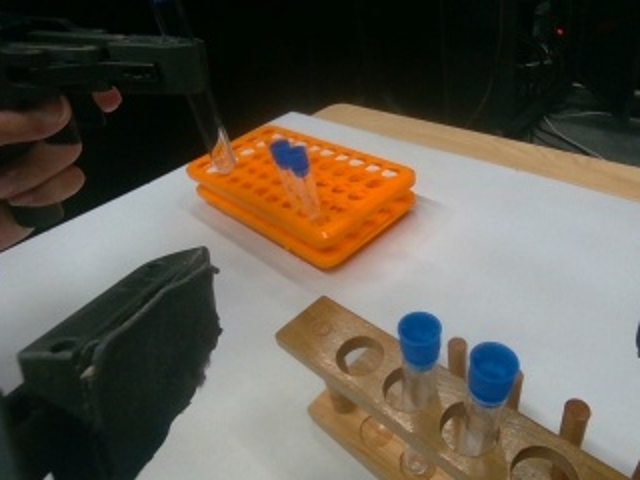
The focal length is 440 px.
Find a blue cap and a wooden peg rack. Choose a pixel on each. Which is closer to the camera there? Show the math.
Blue cap: at (419, 329), depth ≈ 16.4 cm
Wooden peg rack: at (333, 341), depth ≈ 21.3 cm
Comparison: 16.4 < 21.3
Closer to the camera: blue cap
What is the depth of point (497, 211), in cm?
42.1
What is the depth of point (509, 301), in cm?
33.0
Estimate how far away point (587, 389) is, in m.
0.266
